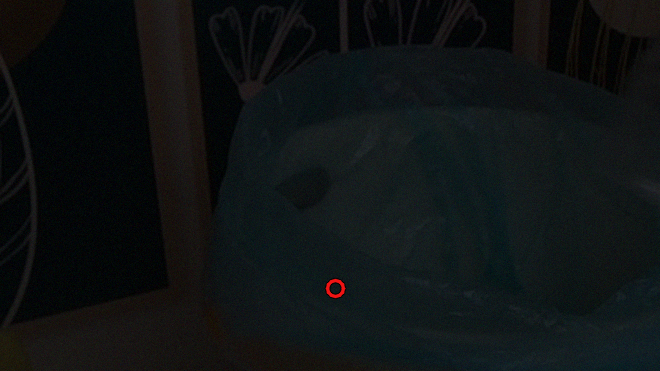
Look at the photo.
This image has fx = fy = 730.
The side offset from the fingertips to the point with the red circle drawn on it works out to 0.5 inches left.
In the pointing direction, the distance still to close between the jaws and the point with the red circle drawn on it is 5.8 inches.
